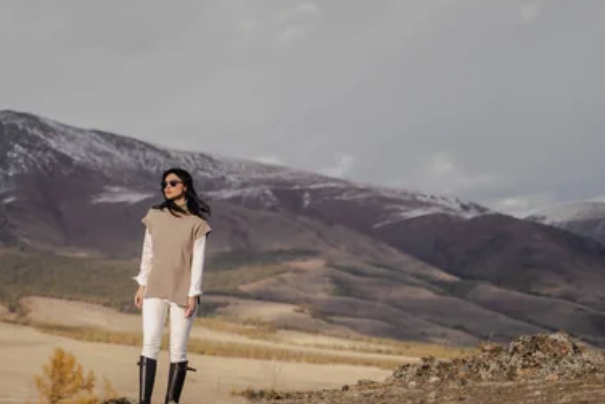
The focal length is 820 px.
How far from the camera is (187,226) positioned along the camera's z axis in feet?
25.8

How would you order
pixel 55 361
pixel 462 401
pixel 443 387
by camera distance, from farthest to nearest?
pixel 55 361 > pixel 443 387 > pixel 462 401

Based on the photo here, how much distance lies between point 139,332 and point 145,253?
62.7 m

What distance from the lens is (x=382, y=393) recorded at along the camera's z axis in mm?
9565

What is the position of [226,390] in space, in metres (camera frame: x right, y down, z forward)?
(-2.91, 7.18, 30.86)

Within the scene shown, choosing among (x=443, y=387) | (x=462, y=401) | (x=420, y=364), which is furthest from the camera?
(x=420, y=364)

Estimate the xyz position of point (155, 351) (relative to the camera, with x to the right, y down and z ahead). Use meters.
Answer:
(-1.43, 1.46, 7.87)

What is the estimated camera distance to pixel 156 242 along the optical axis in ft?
25.8

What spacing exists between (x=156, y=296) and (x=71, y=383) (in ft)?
52.6

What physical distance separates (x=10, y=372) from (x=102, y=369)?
392 centimetres

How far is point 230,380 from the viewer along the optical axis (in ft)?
116

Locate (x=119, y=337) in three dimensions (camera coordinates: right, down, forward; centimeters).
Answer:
(-1264, 936, 5584)

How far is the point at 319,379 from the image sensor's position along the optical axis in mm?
38726

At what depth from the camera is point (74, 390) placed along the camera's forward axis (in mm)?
21521

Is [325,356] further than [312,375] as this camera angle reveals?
Yes

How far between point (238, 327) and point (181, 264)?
6955 cm

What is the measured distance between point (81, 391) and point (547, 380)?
20.8 meters

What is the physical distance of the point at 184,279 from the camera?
7790mm

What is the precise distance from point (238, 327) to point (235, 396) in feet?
160

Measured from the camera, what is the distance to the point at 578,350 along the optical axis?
11375 millimetres

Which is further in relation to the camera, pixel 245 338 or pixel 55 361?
pixel 245 338

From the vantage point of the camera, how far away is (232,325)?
253ft

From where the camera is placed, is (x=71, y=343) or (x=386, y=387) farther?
(x=71, y=343)
